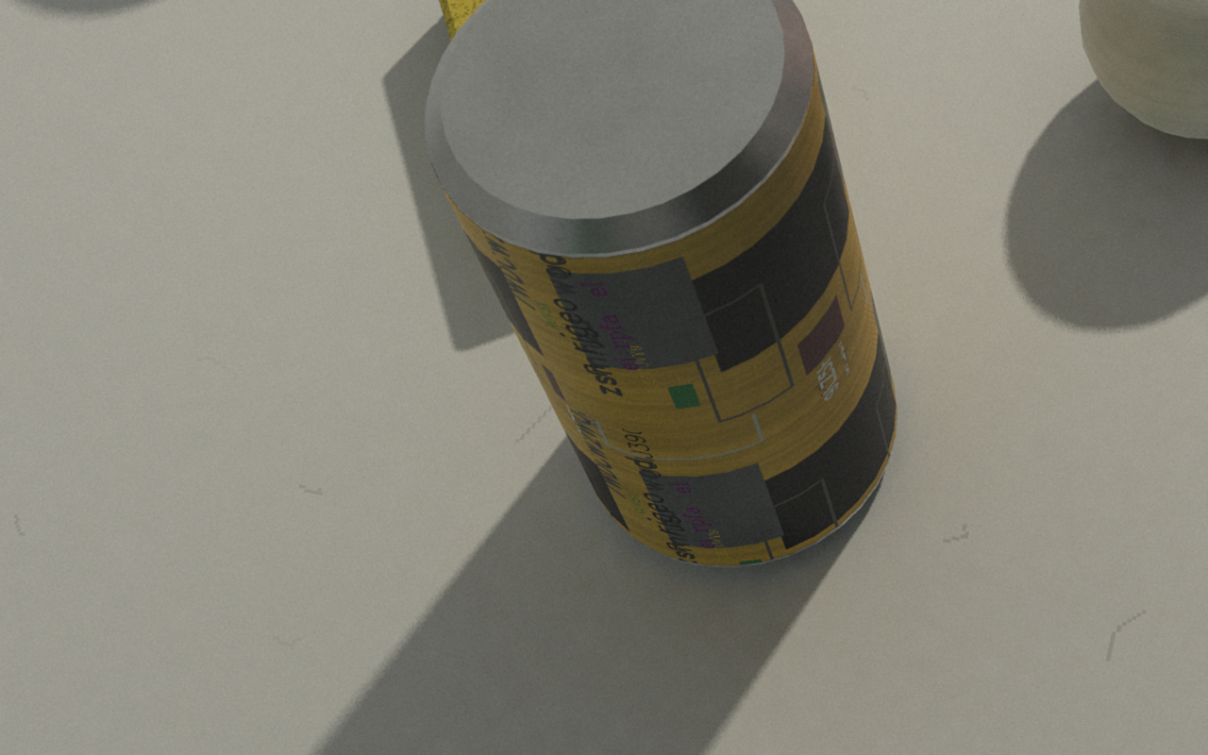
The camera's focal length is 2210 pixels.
Input: Okay, the can at (675, 260) versus point (883, 137): which one's closer to the camera? Use a full sentence.
Output: Of the can at (675, 260) and point (883, 137), nearest the camera position is the can at (675, 260).
Input: What distance is there between the can at (675, 260) and point (590, 548) (cm)? Use a full sentence.
Output: Taking depth into account, the can at (675, 260) and point (590, 548) are 12.0 centimeters apart.
Input: Checking: how far is point (590, 548) from my camera right now (cm)? Use a full sentence.
Output: In camera coordinates, point (590, 548) has a depth of 45.9 centimeters.
Input: Depth estimate for point (794, 56), please. (in cm) Use a full sentence.
Output: Point (794, 56) lies at roughly 35.8 centimeters from the camera.
Input: Q: distance between point (320, 228) and point (794, 56) (cm)? Use a full sentence.
Output: From point (320, 228) to point (794, 56) it is 19.0 centimeters.
Input: Based on this photo, what's the distance between point (733, 110) and point (1154, 73) (cm)? Use a full sentence.
Output: The distance separating point (733, 110) and point (1154, 73) is roughly 12.9 centimeters.
Input: How far is point (1154, 73) from me, looking through this camera (cm)? Use a full sentence.
Output: Measured from the camera, point (1154, 73) is 44.4 centimeters away.
Input: As seen in the photo, which lies farther from the camera: point (733, 110) or point (320, 228)? Use a full sentence.
Output: In terms of distance to the camera, between point (733, 110) and point (320, 228) the larger belongs to point (320, 228).
